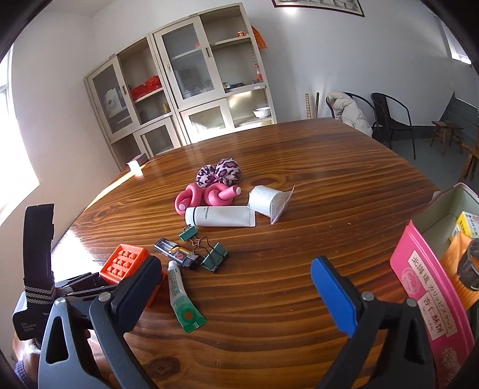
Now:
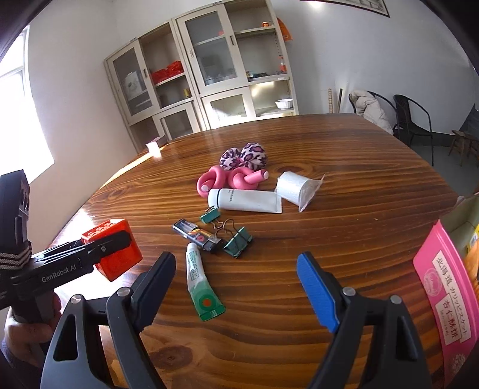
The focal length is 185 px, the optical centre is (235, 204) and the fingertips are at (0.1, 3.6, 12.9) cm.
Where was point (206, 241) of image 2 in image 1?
[185, 258]
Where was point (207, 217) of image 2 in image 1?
[185, 235]
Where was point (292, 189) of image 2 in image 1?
[263, 203]
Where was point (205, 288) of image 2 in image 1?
[186, 302]
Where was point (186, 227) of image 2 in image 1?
[167, 246]
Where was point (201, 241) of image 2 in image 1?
[180, 259]
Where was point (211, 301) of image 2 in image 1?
[192, 314]
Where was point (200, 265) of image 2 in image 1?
[180, 281]
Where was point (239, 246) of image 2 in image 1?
[215, 261]
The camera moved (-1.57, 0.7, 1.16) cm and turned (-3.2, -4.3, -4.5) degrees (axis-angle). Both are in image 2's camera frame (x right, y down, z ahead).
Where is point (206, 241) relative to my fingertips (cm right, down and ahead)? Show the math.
In image 1: (185, 258)
Lens distortion: small
Without the rotation = (185, 258) rotated by (3.2, 4.3, 4.5) degrees = (197, 243)
Parallax in x = 197 - 206 = -9 px, too small to triangulate
Depth by eye ≈ 20.8 cm
Right of the camera = (x - centre x) · depth / focal length = (206 - 235) · 20.8 / 185 = -3.3 cm
Down from the camera = (y - centre y) · depth / focal length = (241 - 204) · 20.8 / 185 = 4.2 cm
From the fingertips = (right, down, depth) - fingertips = (-3.3, 4.2, 20.8) - (0.1, 3.6, 12.9) = (-3.4, 0.6, 7.9) cm
If I closed now, would that point be between the fingertips? no
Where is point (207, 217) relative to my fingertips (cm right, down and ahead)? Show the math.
In image 1: (185, 235)
Lens distortion: small
Without the rotation = (185, 235) rotated by (3.2, 4.3, 4.5) degrees = (198, 221)
Parallax in x = 198 - 207 = -9 px, too small to triangulate
Depth by eye ≈ 24.8 cm
Right of the camera = (x - centre x) · depth / focal length = (207 - 235) · 24.8 / 185 = -3.8 cm
Down from the camera = (y - centre y) · depth / focal length = (217 - 204) · 24.8 / 185 = 1.7 cm
From the fingertips = (right, down, depth) - fingertips = (-3.8, 1.7, 24.8) - (0.1, 3.6, 12.9) = (-3.9, -1.9, 11.9) cm
If I closed now, would that point be between the fingertips? no
